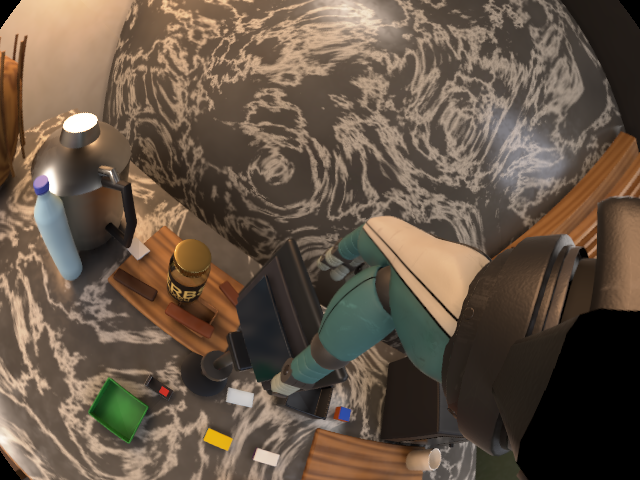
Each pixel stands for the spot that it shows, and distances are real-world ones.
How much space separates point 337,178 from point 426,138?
1.372 ft

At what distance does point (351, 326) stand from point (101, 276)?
611 millimetres

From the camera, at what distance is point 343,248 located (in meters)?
0.17

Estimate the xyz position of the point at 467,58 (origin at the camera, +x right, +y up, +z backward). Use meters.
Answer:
(0.552, 0.679, -0.547)

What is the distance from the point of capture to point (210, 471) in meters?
0.27

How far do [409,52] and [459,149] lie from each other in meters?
0.43

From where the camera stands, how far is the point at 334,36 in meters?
0.63

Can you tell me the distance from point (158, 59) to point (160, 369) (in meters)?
1.41

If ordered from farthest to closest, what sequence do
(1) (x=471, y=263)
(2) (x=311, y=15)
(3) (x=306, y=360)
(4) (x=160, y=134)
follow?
(4) (x=160, y=134) → (2) (x=311, y=15) → (3) (x=306, y=360) → (1) (x=471, y=263)

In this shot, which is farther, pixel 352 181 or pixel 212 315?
pixel 352 181

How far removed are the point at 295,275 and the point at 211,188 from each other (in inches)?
47.04

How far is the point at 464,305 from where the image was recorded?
51 mm

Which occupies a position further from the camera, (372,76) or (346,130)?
(346,130)

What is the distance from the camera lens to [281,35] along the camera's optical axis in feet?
2.15

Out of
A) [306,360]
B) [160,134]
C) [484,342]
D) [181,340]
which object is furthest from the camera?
[160,134]

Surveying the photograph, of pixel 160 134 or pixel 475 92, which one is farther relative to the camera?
pixel 160 134

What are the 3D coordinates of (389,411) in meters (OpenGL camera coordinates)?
(0.227, -0.561, -0.586)

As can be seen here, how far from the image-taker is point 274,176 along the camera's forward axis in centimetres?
104.5

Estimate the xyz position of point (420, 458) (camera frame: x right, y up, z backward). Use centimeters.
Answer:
(32.6, -70.8, -45.6)

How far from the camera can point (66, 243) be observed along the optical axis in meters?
0.25

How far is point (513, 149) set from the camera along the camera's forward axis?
0.68 meters

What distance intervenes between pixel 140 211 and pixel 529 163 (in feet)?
4.89

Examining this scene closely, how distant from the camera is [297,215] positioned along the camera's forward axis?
114.4cm
